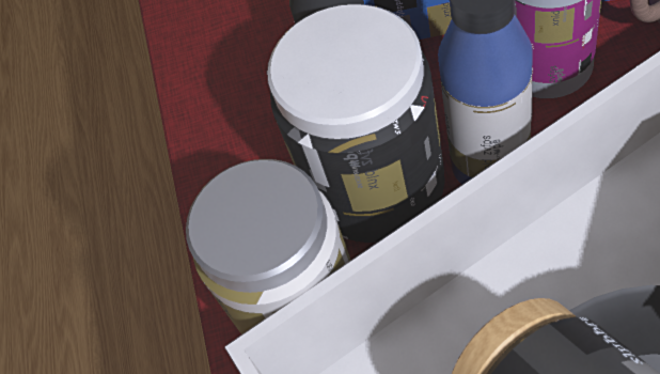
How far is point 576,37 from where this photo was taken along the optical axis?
456mm

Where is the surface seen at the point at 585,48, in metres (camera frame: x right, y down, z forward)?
(0.148, -0.080, 0.470)

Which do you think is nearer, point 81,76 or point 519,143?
point 519,143

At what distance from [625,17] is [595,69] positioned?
0.157 ft

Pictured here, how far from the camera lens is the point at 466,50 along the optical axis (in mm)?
382

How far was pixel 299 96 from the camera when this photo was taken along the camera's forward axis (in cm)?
38.6

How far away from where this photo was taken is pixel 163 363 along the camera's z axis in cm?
126.4

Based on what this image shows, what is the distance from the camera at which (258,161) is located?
393 mm

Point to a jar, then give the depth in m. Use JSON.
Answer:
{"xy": [360, 117], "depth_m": 0.374}

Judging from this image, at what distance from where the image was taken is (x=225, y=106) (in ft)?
1.787

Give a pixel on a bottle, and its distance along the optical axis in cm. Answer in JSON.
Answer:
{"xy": [484, 73], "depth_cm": 38.6}

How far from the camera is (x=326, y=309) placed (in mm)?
387

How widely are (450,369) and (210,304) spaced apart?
0.140 m

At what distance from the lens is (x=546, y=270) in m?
0.438

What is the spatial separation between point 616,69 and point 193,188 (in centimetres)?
27.2

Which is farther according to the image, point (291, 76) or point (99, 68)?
point (99, 68)

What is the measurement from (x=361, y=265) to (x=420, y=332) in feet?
0.246

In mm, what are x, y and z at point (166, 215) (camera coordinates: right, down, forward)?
(-276, 47, 1408)
